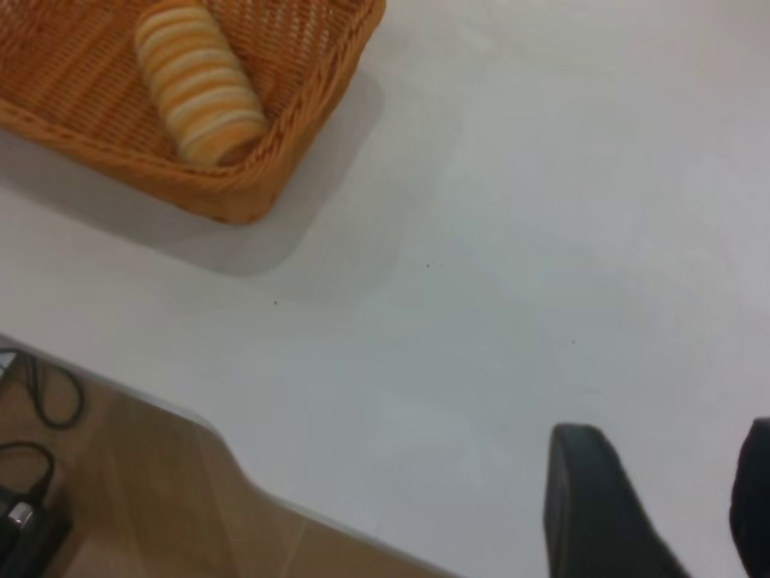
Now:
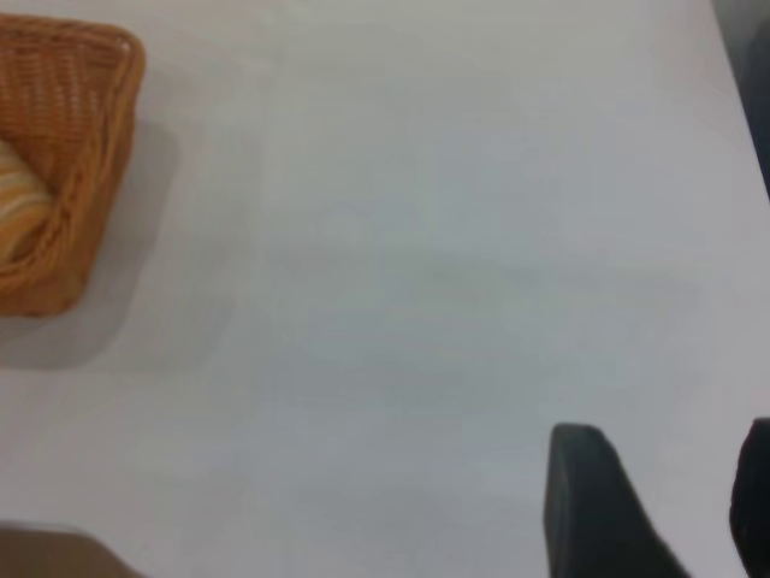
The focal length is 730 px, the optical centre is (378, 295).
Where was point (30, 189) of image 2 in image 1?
[250, 106]
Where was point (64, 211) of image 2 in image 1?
[278, 132]
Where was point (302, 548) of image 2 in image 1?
[402, 506]
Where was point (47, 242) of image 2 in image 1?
[257, 156]
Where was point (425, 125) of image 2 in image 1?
[631, 139]
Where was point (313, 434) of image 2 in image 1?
[439, 404]
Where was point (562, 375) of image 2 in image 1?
[706, 426]
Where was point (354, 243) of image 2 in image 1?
[527, 236]
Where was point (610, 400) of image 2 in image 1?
hidden
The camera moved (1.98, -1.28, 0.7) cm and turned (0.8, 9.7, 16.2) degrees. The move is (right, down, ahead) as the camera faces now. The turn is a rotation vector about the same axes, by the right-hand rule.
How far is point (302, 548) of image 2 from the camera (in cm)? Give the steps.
Same point in image 1: (402, 506)
Lens distortion: small
Without the rotation = (402, 506) rotated by (-0.8, -9.7, -16.2) degrees = (339, 520)
Shift in x = 339 - 302 = 37 px
Pixels from centre = 339 - 378 = -39 px
Depth = (focal length * move right - pixels from centre * move ahead) / shift = (730 * 1.98 - (-39) * 0.7) / 37 = (1445.4 - (-27.3)) / 37 = 1472.7 / 37 = 39.8 cm
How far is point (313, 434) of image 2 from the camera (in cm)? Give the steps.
Same point in image 1: (439, 404)
Lens distortion: small
Without the rotation = (439, 404) rotated by (-0.8, -9.7, -16.2) degrees = (346, 410)
Shift in x = 346 - 313 = 33 px
Pixels from centre = 346 - 378 = -32 px
Depth = (focal length * move right - pixels from centre * move ahead) / shift = (730 * 1.98 - (-32) * 0.7) / 33 = (1445.4 - (-22.4)) / 33 = 1467.8 / 33 = 44.5 cm
